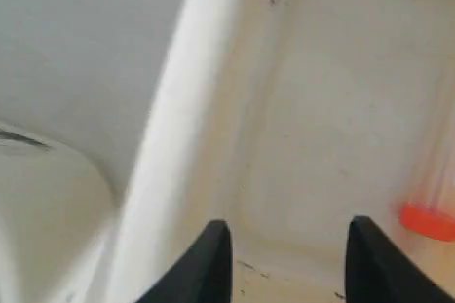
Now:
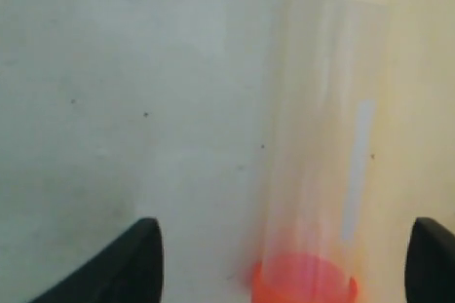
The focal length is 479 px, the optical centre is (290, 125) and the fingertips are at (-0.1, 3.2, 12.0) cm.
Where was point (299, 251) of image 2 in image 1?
[431, 188]
